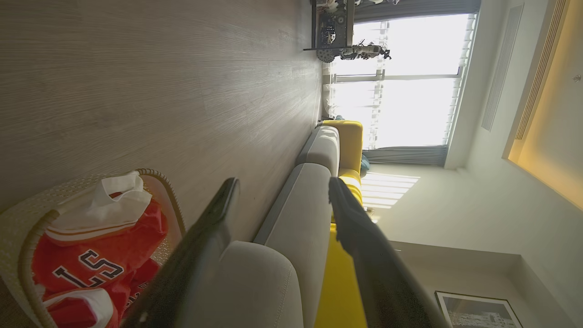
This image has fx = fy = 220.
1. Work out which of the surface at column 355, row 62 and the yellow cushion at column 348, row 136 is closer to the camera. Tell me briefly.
The yellow cushion at column 348, row 136 is closer.
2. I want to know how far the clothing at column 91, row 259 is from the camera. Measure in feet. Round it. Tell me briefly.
It's 1 foot away.
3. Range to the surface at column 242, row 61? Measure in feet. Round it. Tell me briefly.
Approximately 3 feet.
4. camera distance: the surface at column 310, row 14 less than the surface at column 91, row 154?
nope
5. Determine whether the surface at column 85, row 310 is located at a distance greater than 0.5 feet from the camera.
yep
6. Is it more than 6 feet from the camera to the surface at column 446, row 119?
yep
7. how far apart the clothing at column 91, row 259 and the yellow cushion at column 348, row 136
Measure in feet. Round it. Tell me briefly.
roughly 10 feet
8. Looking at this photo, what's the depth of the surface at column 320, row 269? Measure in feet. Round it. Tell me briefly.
Somewhere near 4 feet.
